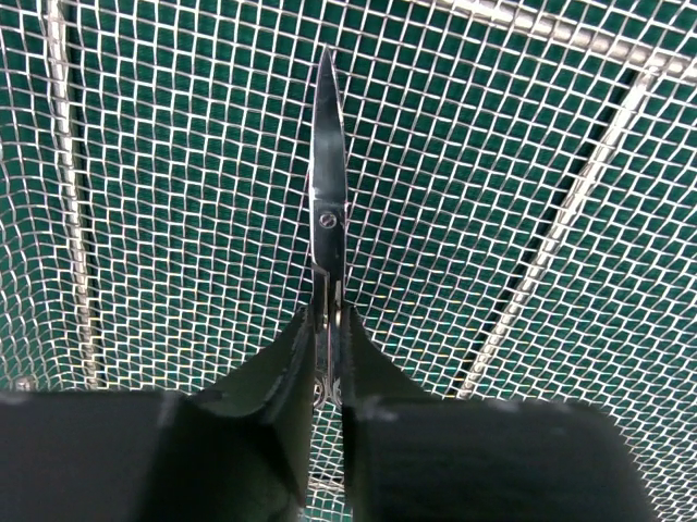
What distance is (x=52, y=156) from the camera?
13.0 centimetres

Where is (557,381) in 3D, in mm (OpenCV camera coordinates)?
(82, 45, 166)

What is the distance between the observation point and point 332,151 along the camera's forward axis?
0.113m

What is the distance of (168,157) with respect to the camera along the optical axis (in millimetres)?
129

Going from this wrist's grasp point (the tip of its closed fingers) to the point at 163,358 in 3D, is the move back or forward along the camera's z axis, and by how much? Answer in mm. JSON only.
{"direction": "forward", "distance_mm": 25}

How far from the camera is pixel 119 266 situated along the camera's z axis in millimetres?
152

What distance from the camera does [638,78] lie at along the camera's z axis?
0.354ft

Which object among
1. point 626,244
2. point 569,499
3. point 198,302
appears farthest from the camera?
point 198,302

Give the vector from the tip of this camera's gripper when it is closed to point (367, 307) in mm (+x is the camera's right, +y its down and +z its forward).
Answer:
(13, -2, 4)

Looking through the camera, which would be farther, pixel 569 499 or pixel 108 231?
pixel 108 231

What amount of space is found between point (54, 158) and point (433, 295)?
12.8cm

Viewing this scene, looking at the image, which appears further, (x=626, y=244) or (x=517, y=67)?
(x=626, y=244)

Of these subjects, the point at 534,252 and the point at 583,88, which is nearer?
the point at 583,88

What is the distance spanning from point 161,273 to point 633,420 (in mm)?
193

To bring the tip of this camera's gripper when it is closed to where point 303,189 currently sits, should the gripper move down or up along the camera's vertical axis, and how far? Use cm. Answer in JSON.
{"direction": "up", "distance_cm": 4.0}

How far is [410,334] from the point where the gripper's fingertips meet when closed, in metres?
0.031

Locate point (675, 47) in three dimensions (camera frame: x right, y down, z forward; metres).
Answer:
(0.080, -0.053, 0.103)

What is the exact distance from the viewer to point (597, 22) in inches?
4.00

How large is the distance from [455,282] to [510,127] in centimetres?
5.2

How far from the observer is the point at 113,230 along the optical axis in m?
0.144

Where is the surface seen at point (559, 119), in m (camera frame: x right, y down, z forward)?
(0.058, -0.040, 0.115)

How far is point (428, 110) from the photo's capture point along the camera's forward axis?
11.6 cm

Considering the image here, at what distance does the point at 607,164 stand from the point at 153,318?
0.526 feet

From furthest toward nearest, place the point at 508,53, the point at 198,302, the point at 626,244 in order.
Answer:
the point at 198,302 → the point at 626,244 → the point at 508,53

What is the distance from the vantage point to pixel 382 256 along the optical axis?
14.2 centimetres

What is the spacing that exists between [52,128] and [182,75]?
45mm

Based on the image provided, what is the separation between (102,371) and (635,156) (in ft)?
0.681
